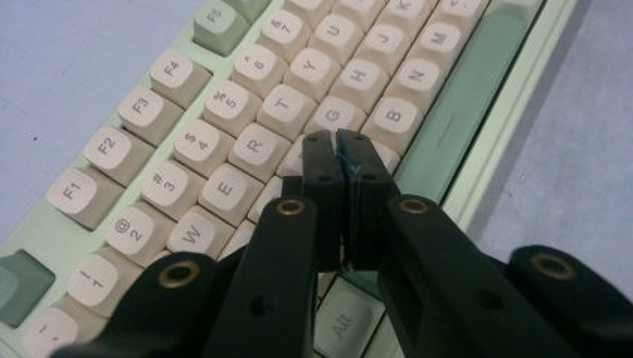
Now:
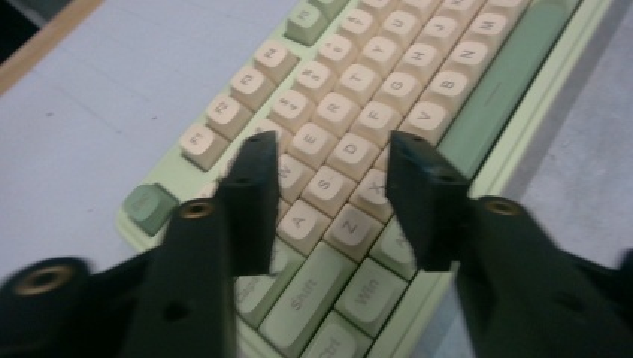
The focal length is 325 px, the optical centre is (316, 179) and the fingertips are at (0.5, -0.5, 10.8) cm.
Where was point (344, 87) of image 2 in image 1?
[268, 116]
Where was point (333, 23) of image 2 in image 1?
[253, 27]
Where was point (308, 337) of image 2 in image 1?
out of view
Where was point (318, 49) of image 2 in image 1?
[234, 65]
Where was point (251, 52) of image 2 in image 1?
[151, 62]
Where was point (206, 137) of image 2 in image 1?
[86, 188]
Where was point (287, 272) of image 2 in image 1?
out of view
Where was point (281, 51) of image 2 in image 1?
[185, 66]
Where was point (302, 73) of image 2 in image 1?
[214, 98]
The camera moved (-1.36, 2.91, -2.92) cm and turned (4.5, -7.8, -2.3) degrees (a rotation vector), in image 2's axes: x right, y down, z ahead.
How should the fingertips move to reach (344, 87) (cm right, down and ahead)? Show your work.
Same point in image 1: (268, 116)
Lens distortion: small
Corrected for the turn = (268, 116) rotated by (-4.5, 7.8, 2.3) degrees = (315, 142)
Parallax in y = 142 − 87 = 55 px
Pixels from centre = 142 − 179 = -37 px
Depth = (focal length × move down − pixels from centre × move ahead) ÷ parallax = (325 × 2.91 − (-37) × (-2.92)) ÷ 55 = (945.75 − 108.04) ÷ 55 = 837.71 ÷ 55 = 15.2 cm
Right of the camera = (x − centre x) × depth ÷ focal length = (344 − 316) × 15.2 ÷ 325 = 1.3 cm
Down from the camera = (y − centre y) × depth ÷ focal length = (87 − 179) × 15.2 ÷ 325 = -4.3 cm
Offset = (right, down, depth) − fingertips = (1.3, -4.3, 15.2) − (0.5, -0.5, 10.8) = (0.8, -3.8, 4.4) cm
If I closed now, would that point be between the fingertips? no
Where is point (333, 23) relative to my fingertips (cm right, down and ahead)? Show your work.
Same point in image 1: (253, 27)
Lens distortion: small
Corrected for the turn = (253, 27) rotated by (-4.5, 7.8, 2.3) degrees = (305, 58)
Parallax in y = 58 − 23 = 35 px
Pixels from centre = 58 − 179 = -121 px
Depth = (focal length × move down − pixels from centre × move ahead) ÷ parallax = (325 × 2.91 − (-121) × (-2.92)) ÷ 35 = (945.75 − 353.32) ÷ 35 = 592.43 ÷ 35 = 16.9 cm
Right of the camera = (x − centre x) × depth ÷ focal length = (333 − 316) × 16.9 ÷ 325 = 0.9 cm
Down from the camera = (y − centre y) × depth ÷ focal length = (23 − 179) × 16.9 ÷ 325 = -8.1 cm
Offset = (right, down, depth) − fingertips = (0.9, -8.1, 16.9) − (0.5, -0.5, 10.8) = (0.4, -7.6, 6.1) cm
If I closed now, would that point be between the fingertips? no
